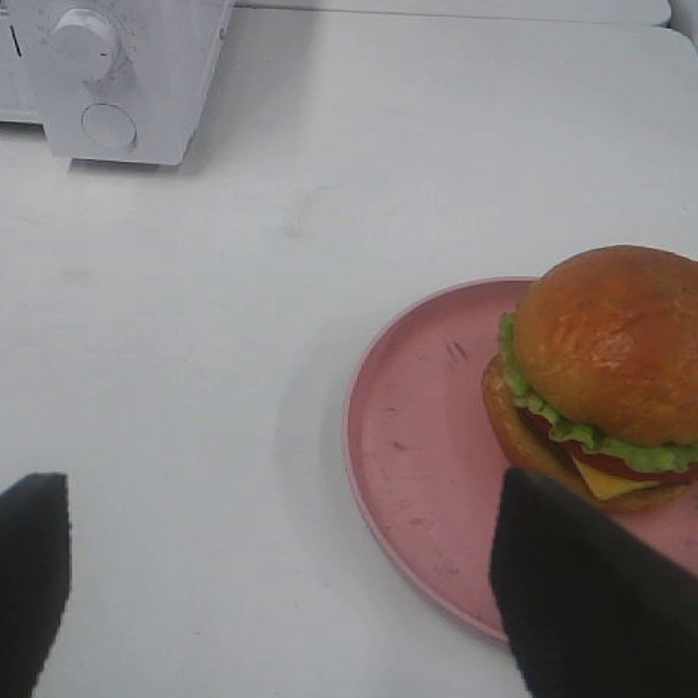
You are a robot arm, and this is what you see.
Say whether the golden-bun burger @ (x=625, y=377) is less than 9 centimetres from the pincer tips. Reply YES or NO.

NO.

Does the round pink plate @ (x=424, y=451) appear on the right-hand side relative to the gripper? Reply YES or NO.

YES.

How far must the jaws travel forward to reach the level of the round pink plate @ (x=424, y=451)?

23.3 centimetres.

